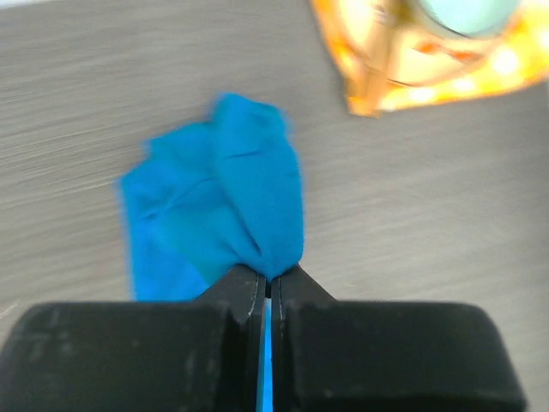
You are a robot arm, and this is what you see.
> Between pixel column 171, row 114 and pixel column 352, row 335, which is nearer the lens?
Closer: pixel column 352, row 335
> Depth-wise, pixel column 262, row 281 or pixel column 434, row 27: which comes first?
Pixel column 262, row 281 is closer to the camera.
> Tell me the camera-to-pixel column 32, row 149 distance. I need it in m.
0.370 m, roughly.
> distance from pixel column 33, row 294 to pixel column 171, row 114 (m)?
Somewhere around 0.257 m.
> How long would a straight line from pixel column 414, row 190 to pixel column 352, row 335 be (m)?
Close to 0.391 m.
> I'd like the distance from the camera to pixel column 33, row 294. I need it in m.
0.377 m from the camera.
